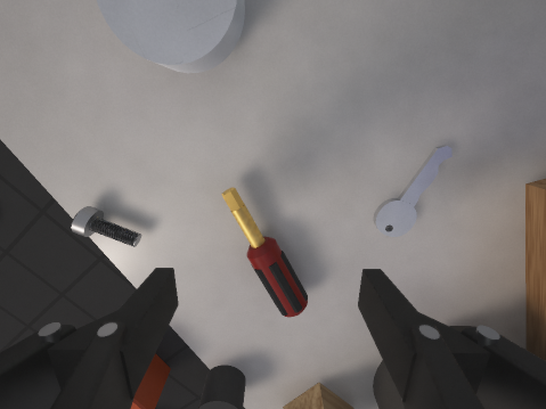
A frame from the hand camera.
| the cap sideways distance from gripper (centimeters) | 2.8 left |
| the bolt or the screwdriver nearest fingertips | screwdriver |
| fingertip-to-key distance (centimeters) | 8.3 |
